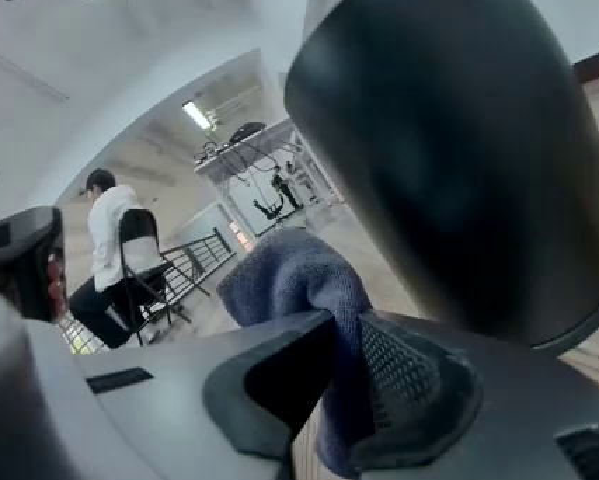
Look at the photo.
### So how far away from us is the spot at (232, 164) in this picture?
1.44 m.

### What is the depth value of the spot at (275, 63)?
2.02 m.

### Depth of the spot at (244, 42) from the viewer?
2.00 m.

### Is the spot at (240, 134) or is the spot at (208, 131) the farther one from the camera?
The spot at (208, 131).

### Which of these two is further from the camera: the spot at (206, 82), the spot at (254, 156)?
The spot at (206, 82).

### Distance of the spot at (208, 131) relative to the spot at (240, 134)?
4.22 m.

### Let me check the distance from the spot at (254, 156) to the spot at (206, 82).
1.75 m.

